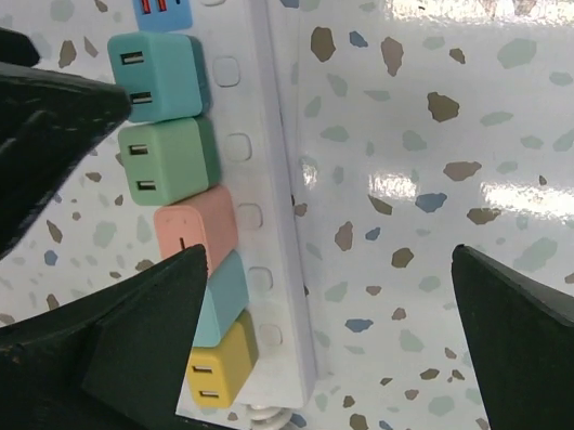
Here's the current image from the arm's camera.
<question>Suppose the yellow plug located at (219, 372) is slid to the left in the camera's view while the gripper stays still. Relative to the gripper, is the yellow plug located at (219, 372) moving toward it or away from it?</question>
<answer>away from it</answer>
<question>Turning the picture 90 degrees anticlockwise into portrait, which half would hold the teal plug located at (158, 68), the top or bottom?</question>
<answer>bottom</answer>
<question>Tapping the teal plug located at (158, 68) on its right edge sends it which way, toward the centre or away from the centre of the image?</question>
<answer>away from the centre</answer>
